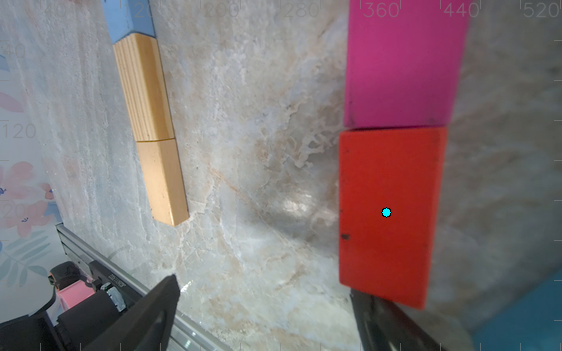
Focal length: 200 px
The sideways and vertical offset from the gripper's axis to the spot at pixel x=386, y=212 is 4.0 cm right and 4.6 cm up.
